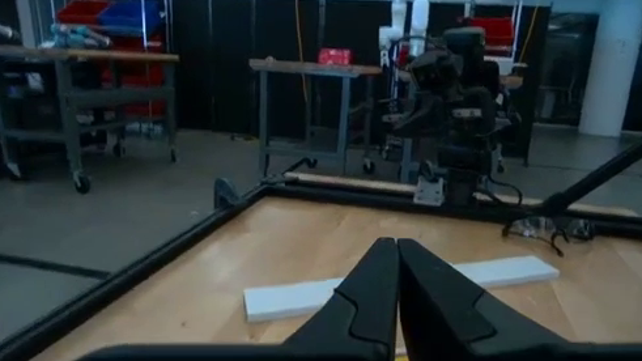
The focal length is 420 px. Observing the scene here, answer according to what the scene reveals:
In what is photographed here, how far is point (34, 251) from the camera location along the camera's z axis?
215.0 centimetres

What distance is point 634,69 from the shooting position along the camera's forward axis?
4.533 meters

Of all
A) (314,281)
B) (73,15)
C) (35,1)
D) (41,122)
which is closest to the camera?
(314,281)

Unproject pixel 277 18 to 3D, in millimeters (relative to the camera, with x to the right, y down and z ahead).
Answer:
(-402, -1539, 4101)

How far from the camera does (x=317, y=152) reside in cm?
311.7

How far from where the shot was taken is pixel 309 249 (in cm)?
59.0

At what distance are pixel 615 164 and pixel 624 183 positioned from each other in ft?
11.326

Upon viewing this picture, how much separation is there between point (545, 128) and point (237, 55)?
144.79 inches

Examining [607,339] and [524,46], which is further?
[524,46]

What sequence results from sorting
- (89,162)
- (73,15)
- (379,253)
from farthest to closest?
(73,15)
(89,162)
(379,253)

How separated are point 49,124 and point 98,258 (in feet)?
5.579

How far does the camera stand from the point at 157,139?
4.722 m

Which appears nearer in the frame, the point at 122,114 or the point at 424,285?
the point at 424,285

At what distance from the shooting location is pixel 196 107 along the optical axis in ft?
14.816

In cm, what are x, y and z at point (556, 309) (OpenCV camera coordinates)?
(26.4, 14.5, 45.0)

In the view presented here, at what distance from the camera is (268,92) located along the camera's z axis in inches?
113.19

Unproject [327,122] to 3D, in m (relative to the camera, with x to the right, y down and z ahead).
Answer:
(0.065, -0.505, 3.704)

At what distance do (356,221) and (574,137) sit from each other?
199.82 inches

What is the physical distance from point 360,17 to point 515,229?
359.8 centimetres

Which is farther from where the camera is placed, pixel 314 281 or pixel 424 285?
pixel 314 281

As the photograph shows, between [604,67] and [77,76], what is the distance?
527.8cm

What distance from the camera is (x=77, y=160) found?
3.101 m

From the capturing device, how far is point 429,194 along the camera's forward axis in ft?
2.577
